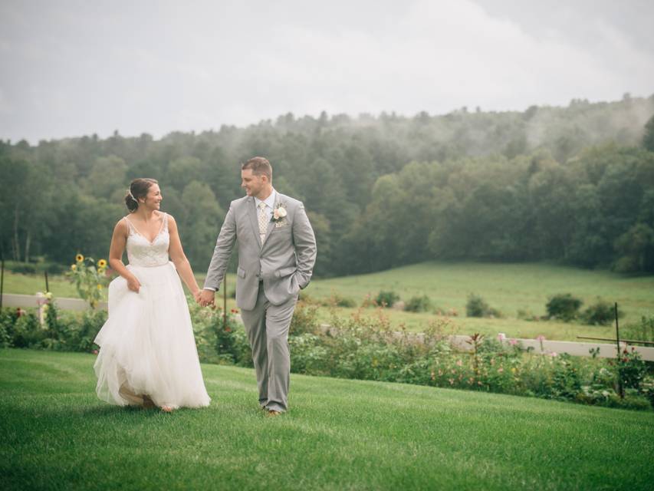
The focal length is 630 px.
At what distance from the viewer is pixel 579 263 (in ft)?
215

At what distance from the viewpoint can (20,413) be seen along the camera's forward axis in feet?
19.2

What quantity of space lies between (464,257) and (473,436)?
240ft

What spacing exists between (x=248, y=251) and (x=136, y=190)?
1241 millimetres

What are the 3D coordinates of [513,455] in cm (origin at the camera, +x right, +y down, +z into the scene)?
(145, 163, 484)

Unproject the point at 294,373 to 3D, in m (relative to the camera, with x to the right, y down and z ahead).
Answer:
(-0.60, 2.40, 11.82)

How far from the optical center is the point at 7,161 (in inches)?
2902

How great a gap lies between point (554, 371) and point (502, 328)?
48.7 ft

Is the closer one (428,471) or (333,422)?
(428,471)

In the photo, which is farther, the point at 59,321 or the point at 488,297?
the point at 488,297

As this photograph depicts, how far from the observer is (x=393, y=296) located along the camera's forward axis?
37723 mm

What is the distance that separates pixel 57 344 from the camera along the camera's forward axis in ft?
44.1

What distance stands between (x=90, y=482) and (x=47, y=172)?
263 ft

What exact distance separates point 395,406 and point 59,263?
69.9 metres

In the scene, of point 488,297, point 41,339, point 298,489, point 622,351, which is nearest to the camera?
point 298,489

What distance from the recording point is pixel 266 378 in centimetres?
629

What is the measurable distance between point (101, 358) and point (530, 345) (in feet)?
30.7

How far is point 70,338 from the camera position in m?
13.6

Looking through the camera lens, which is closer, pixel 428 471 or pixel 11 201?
pixel 428 471

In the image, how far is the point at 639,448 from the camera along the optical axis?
526cm

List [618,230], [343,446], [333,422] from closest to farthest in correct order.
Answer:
[343,446]
[333,422]
[618,230]

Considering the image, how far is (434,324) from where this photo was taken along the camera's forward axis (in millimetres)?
12427

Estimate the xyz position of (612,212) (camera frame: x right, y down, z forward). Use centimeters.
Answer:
(3012, -351, 6539)
